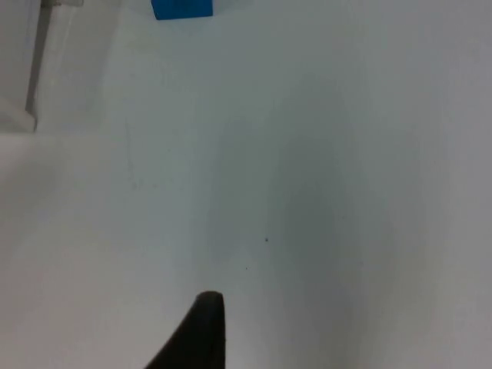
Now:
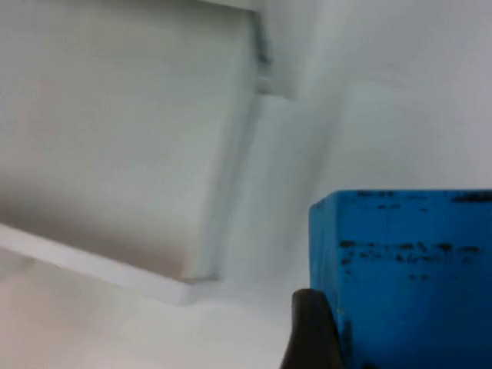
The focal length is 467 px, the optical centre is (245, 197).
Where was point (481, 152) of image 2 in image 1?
[214, 24]
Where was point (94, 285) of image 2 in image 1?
out of view
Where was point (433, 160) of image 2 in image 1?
[181, 35]
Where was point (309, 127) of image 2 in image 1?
[82, 25]
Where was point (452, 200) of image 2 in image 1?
moved
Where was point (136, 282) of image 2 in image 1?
out of view
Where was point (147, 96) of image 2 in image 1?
out of view
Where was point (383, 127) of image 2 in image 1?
[140, 16]
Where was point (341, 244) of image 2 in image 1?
moved
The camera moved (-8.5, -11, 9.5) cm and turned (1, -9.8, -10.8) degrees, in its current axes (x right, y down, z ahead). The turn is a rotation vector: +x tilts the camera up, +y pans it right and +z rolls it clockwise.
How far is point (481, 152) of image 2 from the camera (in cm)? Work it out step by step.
Same point in image 1: (214, 24)
Lens distortion: small
Corrected for the turn = (214, 24) rotated by (-1, 9.8, 10.8) degrees = (326, 36)
Parallax in x = 326 - 481 = -155 px
Pixels from centre = 326 - 245 = 81 px
Depth = (focal length * move right - pixels from centre * move ahead) / parallax = (467 * (-8.5) - 81 * 9.5) / (-155) = (-3969.5 - 769.5) / (-155) = -4739 / (-155) = 30.6 cm
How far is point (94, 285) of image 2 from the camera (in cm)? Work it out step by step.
Same point in image 1: out of view, so can't triangulate
Estimated depth ~ 31.4 cm
